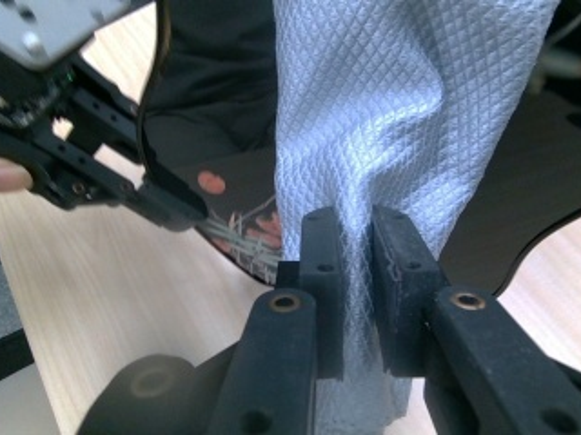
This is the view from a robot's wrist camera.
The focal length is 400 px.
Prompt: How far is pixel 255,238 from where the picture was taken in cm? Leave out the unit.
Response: 23.2

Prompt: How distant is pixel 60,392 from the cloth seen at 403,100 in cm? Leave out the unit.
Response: 30.3

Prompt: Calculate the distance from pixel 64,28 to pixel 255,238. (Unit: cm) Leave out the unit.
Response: 13.1

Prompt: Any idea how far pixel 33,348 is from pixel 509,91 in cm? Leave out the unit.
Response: 34.0

